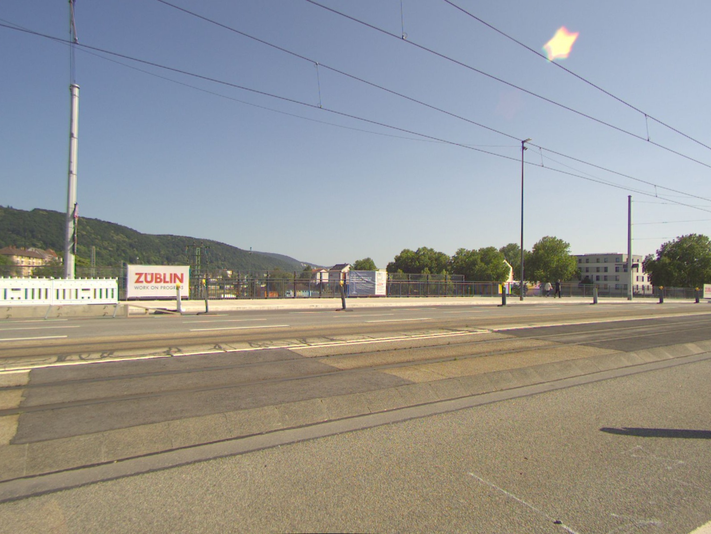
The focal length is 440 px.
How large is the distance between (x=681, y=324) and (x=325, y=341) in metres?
10.7

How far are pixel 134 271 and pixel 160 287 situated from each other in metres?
1.62

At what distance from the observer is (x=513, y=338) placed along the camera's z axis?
8979mm

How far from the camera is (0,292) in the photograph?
14.6 meters

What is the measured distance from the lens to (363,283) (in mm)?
32637

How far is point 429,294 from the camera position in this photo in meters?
33.7

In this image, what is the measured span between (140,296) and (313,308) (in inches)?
430

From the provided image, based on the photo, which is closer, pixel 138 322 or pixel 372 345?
pixel 372 345

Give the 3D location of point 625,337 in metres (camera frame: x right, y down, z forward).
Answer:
(5.57, 1.41, 9.38)

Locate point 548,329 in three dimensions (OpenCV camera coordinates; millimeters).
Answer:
(4604, 1454, 10765)

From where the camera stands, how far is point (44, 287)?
15316 millimetres

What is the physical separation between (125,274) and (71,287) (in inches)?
333

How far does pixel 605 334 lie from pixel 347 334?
5779 mm

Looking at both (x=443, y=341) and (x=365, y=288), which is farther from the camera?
(x=365, y=288)

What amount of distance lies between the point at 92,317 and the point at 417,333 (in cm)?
1209

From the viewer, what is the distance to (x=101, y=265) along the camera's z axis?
77.1 ft

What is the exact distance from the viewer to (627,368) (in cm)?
723

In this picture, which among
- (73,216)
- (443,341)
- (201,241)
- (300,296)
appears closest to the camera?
(443,341)

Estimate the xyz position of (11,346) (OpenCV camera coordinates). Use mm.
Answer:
(-5721, 1275, 6947)

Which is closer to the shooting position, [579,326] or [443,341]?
[443,341]

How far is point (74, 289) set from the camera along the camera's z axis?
51.9 feet

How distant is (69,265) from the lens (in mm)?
18691

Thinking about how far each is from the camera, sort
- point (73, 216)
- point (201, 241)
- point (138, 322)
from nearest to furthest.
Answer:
point (138, 322)
point (73, 216)
point (201, 241)
